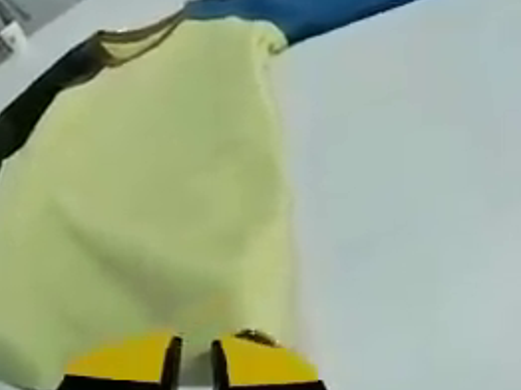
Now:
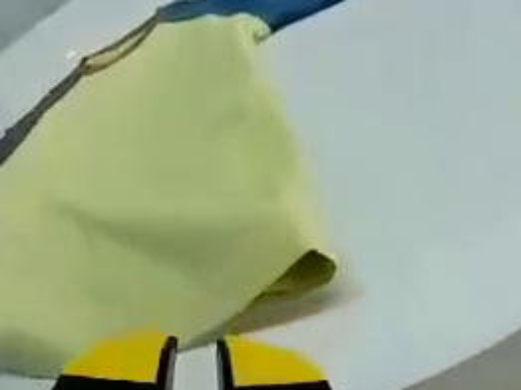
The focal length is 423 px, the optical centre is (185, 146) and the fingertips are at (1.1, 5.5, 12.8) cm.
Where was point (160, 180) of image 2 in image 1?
[147, 198]
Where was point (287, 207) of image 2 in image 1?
[250, 265]
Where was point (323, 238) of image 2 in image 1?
[281, 303]
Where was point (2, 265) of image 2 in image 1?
out of view
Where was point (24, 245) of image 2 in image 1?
[17, 244]
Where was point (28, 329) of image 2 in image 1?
[8, 334]
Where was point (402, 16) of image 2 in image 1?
[432, 42]
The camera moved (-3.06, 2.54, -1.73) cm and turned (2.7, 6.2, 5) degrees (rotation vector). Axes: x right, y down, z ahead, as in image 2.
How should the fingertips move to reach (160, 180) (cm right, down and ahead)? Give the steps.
In image 1: (147, 198)
Lens distortion: small
Corrected for the turn = (147, 198) rotated by (-2.7, -6.2, -5) degrees = (106, 225)
Disparity in x = 106 - 160 = -54 px
Pixels from centre = 106 - 185 = -79 px
Depth = (focal length * move right - pixels from centre * move ahead) / disparity = (423 * (-3.06) - (-79) * (-1.73)) / (-54) = (-1294.38 - 136.67) / (-54) = -1431.05 / (-54) = 26.5 cm
Right of the camera = (x - centre x) * depth / focal length = (160 - 185) * 26.5 / 423 = -1.6 cm
Down from the camera = (y - centre y) * depth / focal length = (180 - 146) * 26.5 / 423 = 2.1 cm
Offset = (right, down, depth) - fingertips = (-1.6, 2.1, 26.5) - (1.1, 5.5, 12.8) = (-2.7, -3.4, 13.7) cm
Would the fingertips close on that exact spot? no
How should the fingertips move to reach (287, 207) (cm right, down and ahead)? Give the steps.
In image 1: (250, 265)
Lens distortion: small
Corrected for the turn = (250, 265) rotated by (-2.7, -6.2, -5) degrees = (215, 281)
Disparity in y = 281 - 207 = 74 px
Pixels from centre = 281 - 146 = 135 px
Depth = (focal length * move down - pixels from centre * move ahead) / disparity = (423 * 2.54 - 135 * (-1.73)) / 74 = (1074.42 - (-233.55)) / 74 = 1307.97 / 74 = 17.7 cm
Right of the camera: about 4.4 cm
Down from the camera: about 2.6 cm
Offset = (right, down, depth) - fingertips = (4.4, 2.6, 17.7) - (1.1, 5.5, 12.8) = (3.3, -2.9, 4.9) cm
Would the fingertips close on that exact spot? no
